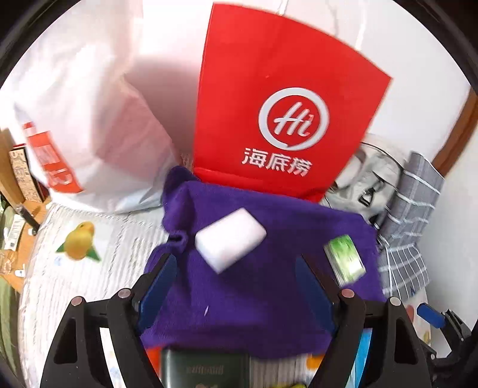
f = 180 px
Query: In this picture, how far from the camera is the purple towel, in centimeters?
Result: Around 20.9 cm
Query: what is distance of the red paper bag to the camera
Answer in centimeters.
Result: Around 16.1 cm
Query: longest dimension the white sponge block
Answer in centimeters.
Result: Around 8.5 cm
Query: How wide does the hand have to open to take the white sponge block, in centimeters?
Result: Around 5.5 cm
